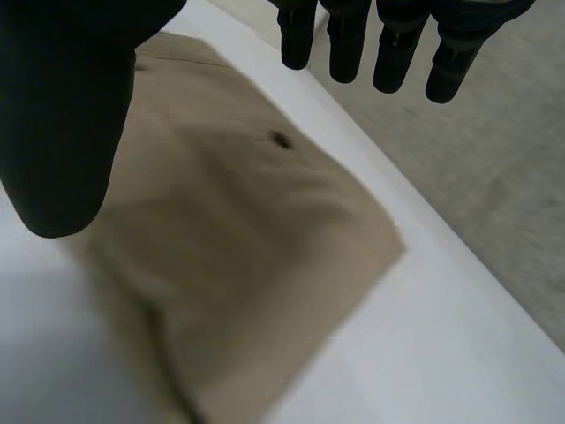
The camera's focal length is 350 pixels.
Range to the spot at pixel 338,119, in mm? The camera sees the spot at pixel 338,119 at a depth of 717mm.
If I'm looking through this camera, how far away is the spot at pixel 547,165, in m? Seen from the camera, the spot at pixel 547,165 lies at a depth of 0.587m.
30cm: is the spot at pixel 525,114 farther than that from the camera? Yep
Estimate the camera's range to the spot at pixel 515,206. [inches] In camera coordinates, the spot at pixel 515,206 has a depth of 24.2in.
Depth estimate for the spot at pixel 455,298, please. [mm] Measured from the camera, the spot at pixel 455,298 is 407mm away.
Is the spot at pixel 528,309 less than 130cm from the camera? Yep
